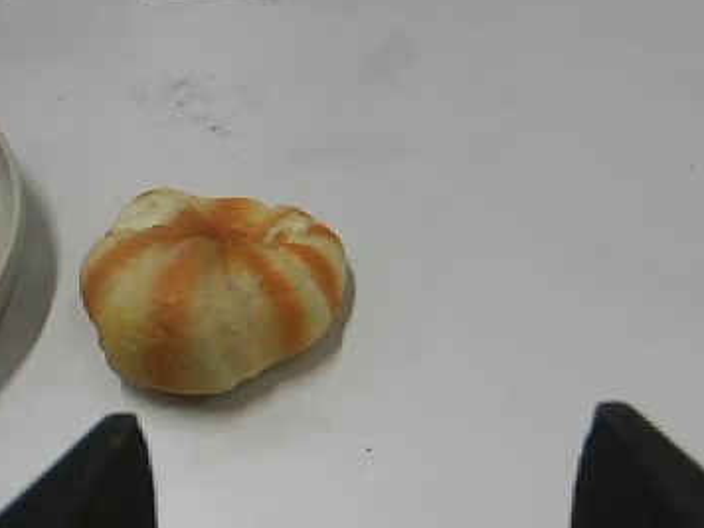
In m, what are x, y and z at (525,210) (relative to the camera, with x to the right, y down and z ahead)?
(0.080, -0.025, 0.449)

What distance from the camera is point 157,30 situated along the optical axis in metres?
0.551

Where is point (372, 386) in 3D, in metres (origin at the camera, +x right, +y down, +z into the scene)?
(0.008, 0.050, 0.394)

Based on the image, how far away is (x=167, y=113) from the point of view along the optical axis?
50.8 cm

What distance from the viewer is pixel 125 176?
0.481 meters

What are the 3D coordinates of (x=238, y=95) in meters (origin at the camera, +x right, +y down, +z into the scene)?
(-0.059, -0.088, 0.512)

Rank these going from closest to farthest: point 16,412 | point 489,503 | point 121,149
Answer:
point 489,503, point 16,412, point 121,149

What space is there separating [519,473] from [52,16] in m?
0.379

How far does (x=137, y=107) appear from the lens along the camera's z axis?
0.512 metres

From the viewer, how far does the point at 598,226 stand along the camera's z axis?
1.444ft

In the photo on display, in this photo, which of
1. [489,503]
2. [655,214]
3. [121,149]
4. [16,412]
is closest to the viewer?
[489,503]

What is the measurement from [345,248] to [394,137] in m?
0.077

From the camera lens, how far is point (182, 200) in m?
0.408

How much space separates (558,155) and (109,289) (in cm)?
22.5

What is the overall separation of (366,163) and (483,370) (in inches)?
5.21

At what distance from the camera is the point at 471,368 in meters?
0.395

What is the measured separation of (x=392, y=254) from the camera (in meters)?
0.437

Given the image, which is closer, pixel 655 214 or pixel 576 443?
pixel 576 443

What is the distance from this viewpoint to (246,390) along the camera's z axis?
395 mm

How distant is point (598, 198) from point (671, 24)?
5.53 inches

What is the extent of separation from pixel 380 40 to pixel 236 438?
25.3 centimetres

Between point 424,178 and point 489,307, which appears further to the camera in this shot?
point 424,178
